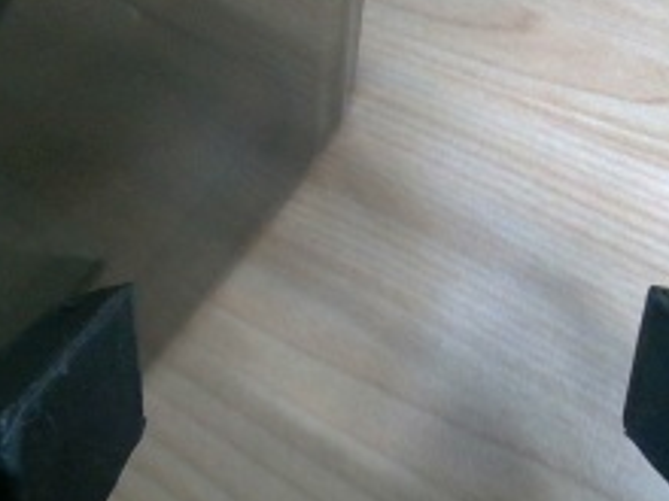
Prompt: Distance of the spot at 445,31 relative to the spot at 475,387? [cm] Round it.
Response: Around 9 cm

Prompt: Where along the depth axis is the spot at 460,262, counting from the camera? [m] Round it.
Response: Around 0.14 m

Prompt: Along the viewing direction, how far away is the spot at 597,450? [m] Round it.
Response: Around 0.12 m

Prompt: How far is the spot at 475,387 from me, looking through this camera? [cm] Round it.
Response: Around 13 cm

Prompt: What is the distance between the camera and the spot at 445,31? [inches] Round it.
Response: Around 7 in

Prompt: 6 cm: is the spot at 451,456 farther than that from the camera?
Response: Yes

